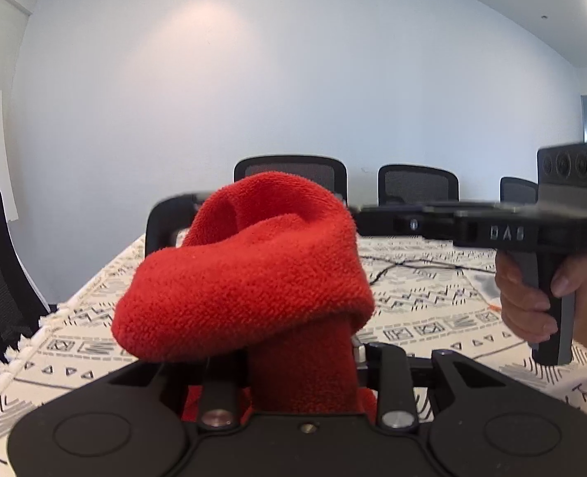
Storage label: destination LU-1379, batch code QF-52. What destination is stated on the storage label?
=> LU-1379
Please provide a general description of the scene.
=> The scene shows a room with pale walls and a long table covered by a patterned cloth, with dark mesh-backed chairs behind it. In the foreground, black gripper hardware is seen with a piece of soft red fabric. On the right, a hand holds a black handheld device.
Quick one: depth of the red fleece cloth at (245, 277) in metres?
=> Roughly 0.07 meters
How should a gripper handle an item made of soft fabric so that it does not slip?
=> Grasp a thick fold firmly.
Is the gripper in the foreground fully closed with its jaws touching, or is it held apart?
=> Held apart, with fabric between the jaws.
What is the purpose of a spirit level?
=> A spirit level is used to check whether a surface is horizontal or vertical.
